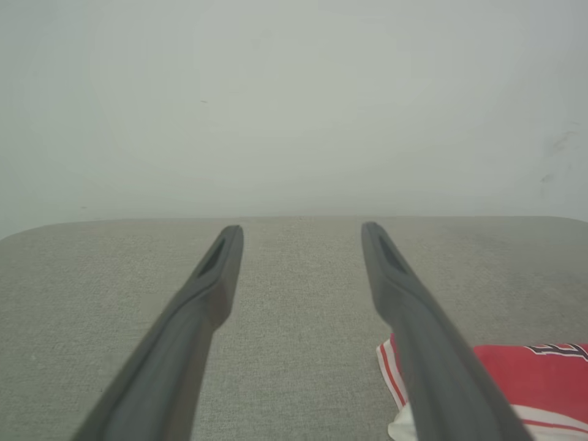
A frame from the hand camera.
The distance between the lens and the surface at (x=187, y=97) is 58 centimetres.
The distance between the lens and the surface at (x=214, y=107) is 59 centimetres.
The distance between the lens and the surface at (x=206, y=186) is 68 centimetres.
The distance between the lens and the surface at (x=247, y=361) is 28 centimetres.
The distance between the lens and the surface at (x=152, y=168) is 65 centimetres.
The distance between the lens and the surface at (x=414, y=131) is 64 centimetres.
